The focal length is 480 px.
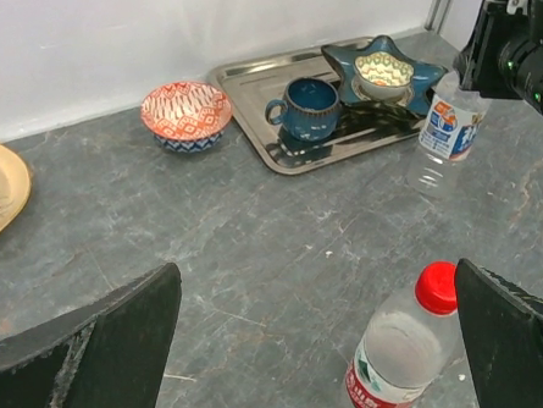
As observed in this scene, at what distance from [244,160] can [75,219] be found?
8.82 inches

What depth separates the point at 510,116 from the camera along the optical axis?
0.78m

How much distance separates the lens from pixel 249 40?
0.79 metres

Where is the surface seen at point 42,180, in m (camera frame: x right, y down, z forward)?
(-0.283, -0.029, 0.625)

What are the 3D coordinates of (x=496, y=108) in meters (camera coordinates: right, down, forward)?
(0.387, -0.166, 0.790)

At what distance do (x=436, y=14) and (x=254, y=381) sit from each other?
0.83 m

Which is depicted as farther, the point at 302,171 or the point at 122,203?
the point at 302,171

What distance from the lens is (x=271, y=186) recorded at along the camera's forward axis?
64.0 cm

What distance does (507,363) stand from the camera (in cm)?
10.4

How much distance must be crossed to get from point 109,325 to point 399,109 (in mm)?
685

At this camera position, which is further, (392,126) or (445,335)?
(392,126)

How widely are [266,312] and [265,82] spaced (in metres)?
0.41

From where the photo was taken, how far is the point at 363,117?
74.2 centimetres

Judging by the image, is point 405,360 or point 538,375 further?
point 405,360

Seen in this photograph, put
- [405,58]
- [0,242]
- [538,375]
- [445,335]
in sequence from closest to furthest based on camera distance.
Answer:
[538,375]
[445,335]
[0,242]
[405,58]

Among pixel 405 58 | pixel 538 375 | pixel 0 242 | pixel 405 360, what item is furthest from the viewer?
pixel 405 58

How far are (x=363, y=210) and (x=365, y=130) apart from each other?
16.0 cm

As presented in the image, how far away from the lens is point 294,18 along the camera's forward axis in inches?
31.61

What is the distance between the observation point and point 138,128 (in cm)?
69.5

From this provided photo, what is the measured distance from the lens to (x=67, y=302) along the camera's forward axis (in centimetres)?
51.9

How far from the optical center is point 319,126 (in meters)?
0.67

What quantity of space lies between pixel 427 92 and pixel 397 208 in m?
0.26

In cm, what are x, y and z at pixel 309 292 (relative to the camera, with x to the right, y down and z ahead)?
(4.4, 10.0, 54.0)
